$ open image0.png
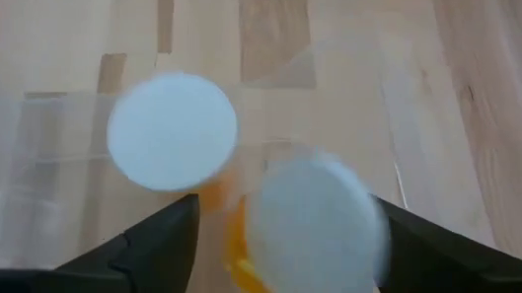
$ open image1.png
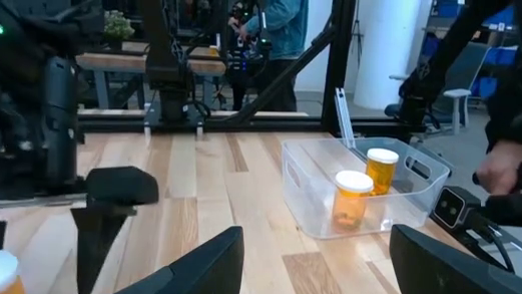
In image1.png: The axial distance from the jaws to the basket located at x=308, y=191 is 26.9 cm.
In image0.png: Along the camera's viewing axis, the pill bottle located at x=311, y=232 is 9.1 cm out.
